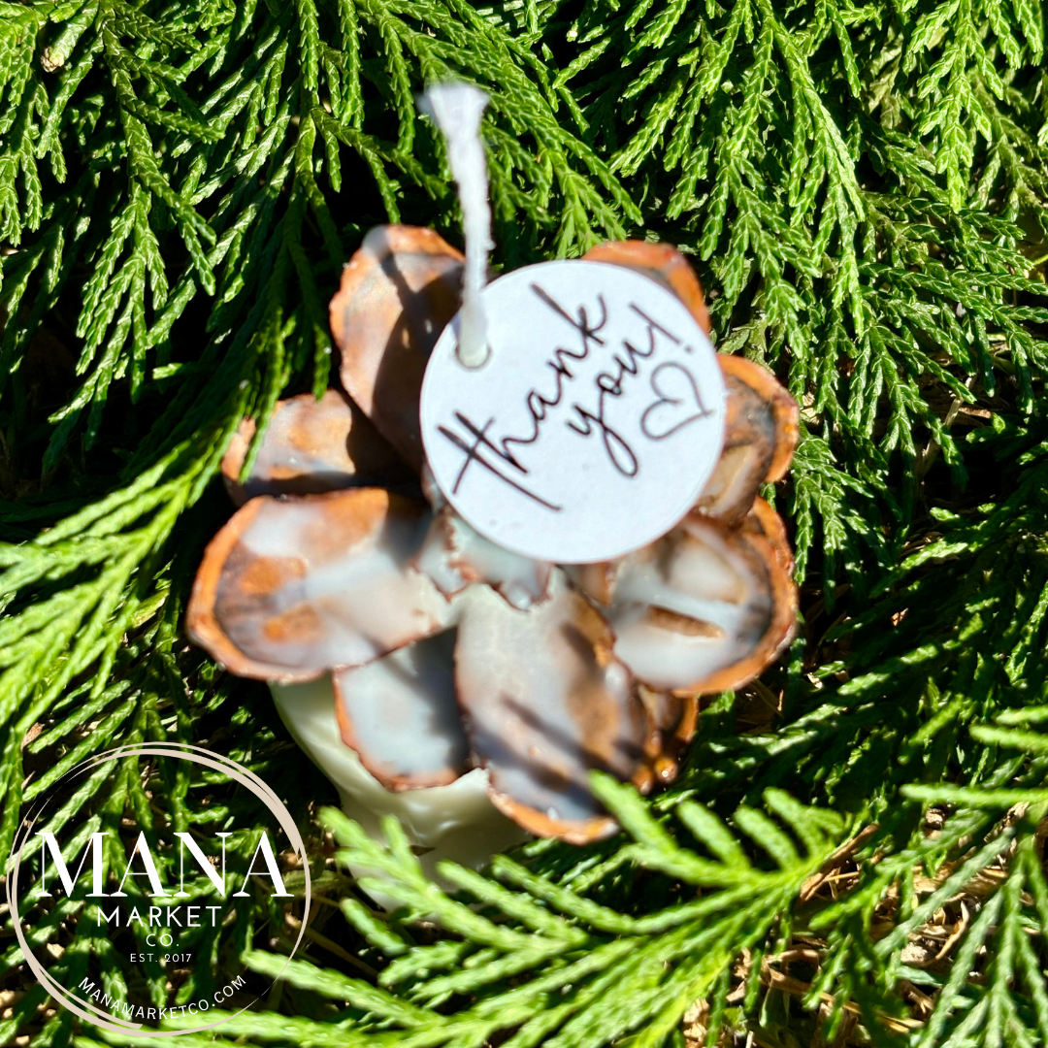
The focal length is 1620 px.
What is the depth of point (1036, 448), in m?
0.179
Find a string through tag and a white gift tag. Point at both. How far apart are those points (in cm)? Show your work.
String through tag: at (474, 202), depth ~ 13.3 cm
White gift tag: at (576, 414), depth ~ 14.2 cm
Gap across the image ~ 1.9 cm
Depth gap = 14.2 - 13.3 = 0.9 cm
Total distance = sqrt(gap across the image**2 + depth gap**2) = sqrt(1.9**2 + 0.9**2) = 2.1 cm
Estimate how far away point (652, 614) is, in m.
0.145
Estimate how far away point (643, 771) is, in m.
0.143
